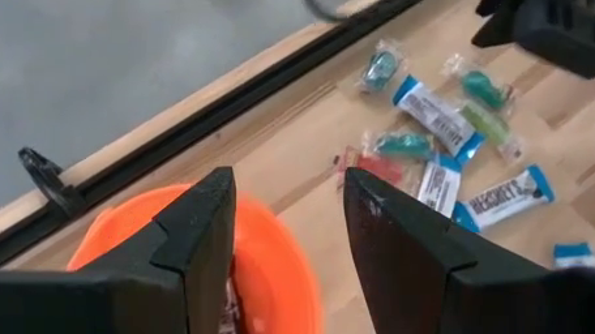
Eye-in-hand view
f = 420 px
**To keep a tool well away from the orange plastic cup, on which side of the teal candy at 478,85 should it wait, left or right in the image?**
Right

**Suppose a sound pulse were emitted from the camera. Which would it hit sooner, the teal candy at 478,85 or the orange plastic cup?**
The orange plastic cup

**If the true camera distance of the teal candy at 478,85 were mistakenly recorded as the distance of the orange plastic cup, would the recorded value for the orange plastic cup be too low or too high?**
Too high

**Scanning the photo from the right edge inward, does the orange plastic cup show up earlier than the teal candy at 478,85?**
No

